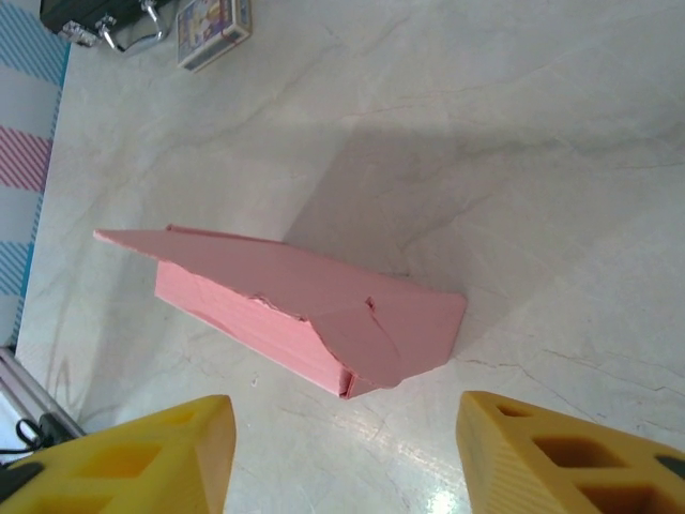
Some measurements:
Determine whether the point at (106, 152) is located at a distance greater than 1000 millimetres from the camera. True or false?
false

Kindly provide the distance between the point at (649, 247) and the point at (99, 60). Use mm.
648

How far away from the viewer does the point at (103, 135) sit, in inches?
21.1

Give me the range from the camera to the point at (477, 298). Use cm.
24.0

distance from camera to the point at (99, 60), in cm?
56.1

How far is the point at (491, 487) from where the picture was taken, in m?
0.073

